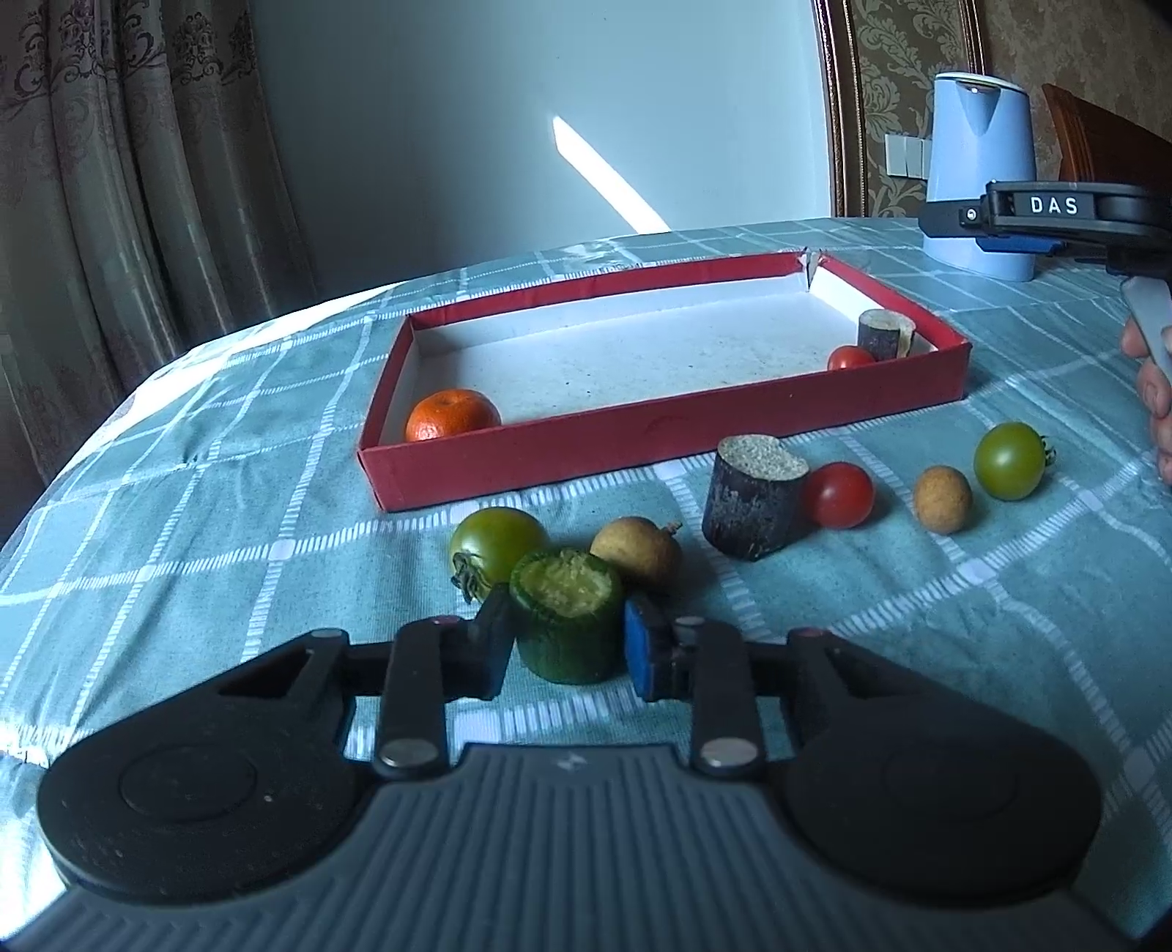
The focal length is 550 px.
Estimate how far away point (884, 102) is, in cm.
78.0
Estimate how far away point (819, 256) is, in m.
0.382
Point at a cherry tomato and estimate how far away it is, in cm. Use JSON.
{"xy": [840, 491], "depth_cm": 18.2}
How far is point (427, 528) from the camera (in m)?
0.227
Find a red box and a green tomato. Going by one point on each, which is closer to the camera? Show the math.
Red box: at (641, 365), depth ~ 32.2 cm
Green tomato: at (494, 537), depth ~ 17.7 cm
Compare the depths: 17.7 < 32.2
Closer to the camera: green tomato
